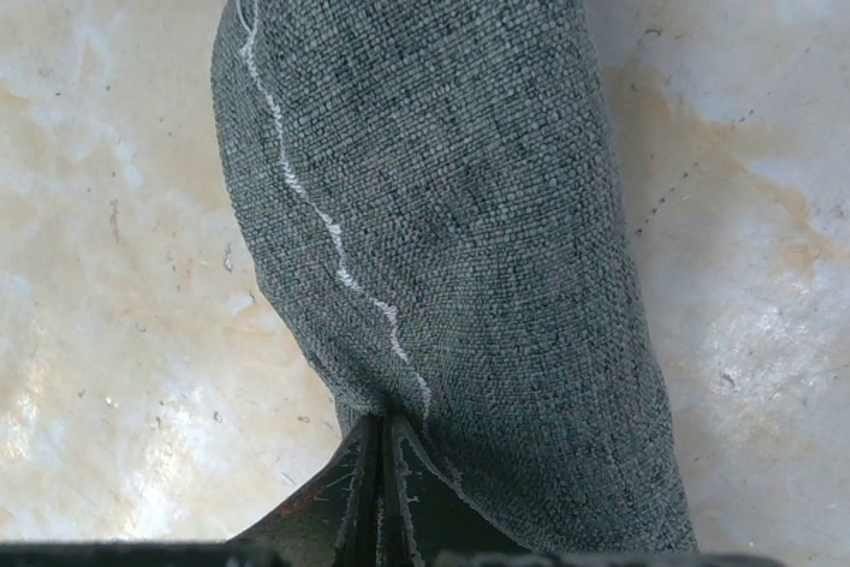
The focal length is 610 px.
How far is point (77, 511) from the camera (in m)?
0.21
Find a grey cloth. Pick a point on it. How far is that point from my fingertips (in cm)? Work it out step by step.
Where the fingertips would meet: at (382, 428), depth ≈ 14.9 cm
Grey cloth: at (413, 119), depth ≈ 10.3 cm
Ahead = object depth - fingertip depth = 10.3 - 14.9 = -4.6 cm
Right of the fingertips ≈ 0.6 cm
Down from the fingertips ≈ -5.8 cm
Straight-line distance = √(ahead² + right² + down²) = √((-4.6)² + 0.6² + (-5.8)²) = 7.4 cm
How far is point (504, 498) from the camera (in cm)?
13.0
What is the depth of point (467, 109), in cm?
10.0
